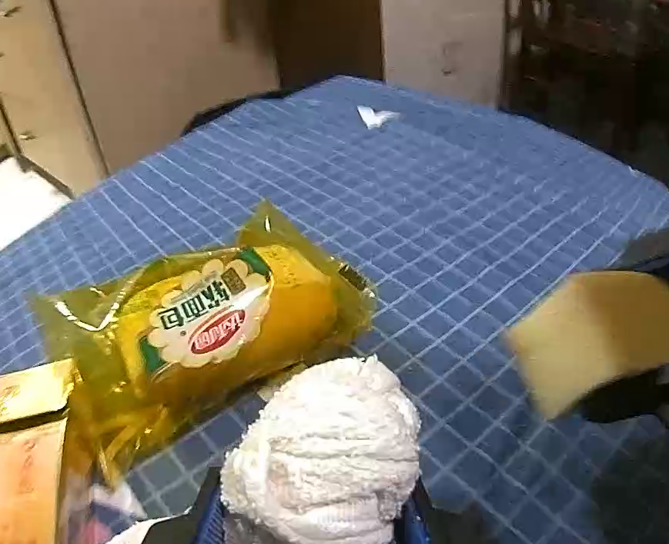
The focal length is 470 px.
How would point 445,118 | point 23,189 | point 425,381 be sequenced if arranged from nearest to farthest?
point 425,381 < point 445,118 < point 23,189

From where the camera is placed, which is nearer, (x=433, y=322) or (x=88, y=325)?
(x=88, y=325)

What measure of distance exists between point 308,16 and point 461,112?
669 millimetres

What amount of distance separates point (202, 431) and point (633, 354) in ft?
0.45

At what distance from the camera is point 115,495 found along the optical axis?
0.439 feet

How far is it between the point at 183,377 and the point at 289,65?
114.0cm

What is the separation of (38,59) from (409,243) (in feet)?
3.45

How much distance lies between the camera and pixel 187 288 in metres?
0.14

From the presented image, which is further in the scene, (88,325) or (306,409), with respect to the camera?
(88,325)

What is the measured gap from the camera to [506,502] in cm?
12.9

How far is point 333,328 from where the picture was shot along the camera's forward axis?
160 millimetres

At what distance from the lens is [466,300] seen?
19.8 centimetres

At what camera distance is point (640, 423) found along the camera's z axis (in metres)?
0.15

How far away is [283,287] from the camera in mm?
149

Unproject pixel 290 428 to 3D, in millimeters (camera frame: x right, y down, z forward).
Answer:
(-9, 32, 94)

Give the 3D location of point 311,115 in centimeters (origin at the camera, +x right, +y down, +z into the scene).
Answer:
(-1.7, -12.5, 36.0)

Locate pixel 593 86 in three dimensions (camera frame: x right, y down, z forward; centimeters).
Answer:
(85.5, -66.0, 132.8)

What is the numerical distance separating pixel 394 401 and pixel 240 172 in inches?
8.86

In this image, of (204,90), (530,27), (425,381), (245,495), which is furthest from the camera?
(530,27)

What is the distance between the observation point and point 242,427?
15.3 centimetres

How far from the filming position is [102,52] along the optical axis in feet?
2.64

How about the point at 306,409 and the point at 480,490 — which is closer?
the point at 306,409

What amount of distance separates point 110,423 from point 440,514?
11.2cm
